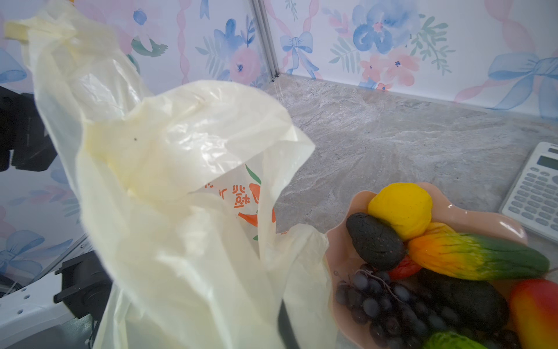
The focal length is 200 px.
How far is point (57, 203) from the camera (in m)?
0.505
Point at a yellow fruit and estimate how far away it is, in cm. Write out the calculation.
Location: (400, 206)
Edge pixels: (390, 225), (420, 187)
Size in the image = sqrt((420 - 390)^2 + (225 - 187)^2) = 48 px
Actual size ≈ 6.6 cm
Distance = focal length * actual size / size in the image = 200 * 6.6 / 48 = 27.5 cm
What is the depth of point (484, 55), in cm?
39.6
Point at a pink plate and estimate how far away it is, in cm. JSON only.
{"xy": [495, 224], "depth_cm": 25.9}
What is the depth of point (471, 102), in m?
0.455
